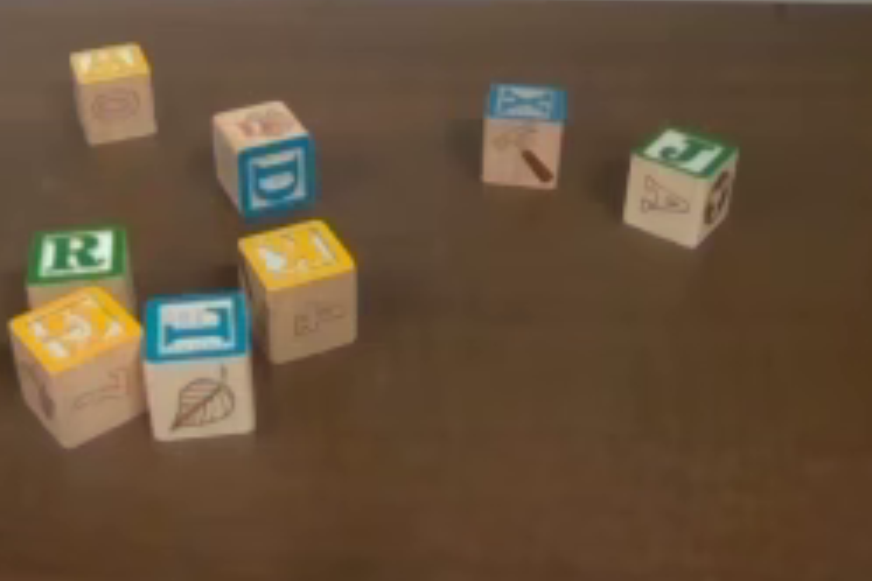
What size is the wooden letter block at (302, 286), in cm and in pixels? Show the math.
Real size ≈ 4.1 cm
Edges: (287, 230), (320, 352)
Size in the image = √((320 − 287)² + (352 − 230)²) = 126 px
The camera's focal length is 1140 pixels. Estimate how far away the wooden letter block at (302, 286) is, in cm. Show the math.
Distance = focal length × real size / size in the image = 1140 × 4.1 / 126 = 37.1 cm
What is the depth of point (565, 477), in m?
0.33
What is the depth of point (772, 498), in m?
0.32
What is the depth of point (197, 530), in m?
0.31
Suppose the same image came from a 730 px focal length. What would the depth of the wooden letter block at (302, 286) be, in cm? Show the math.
Distance = focal length × real size / size in the image = 730 × 4.1 / 126 = 23.8 cm
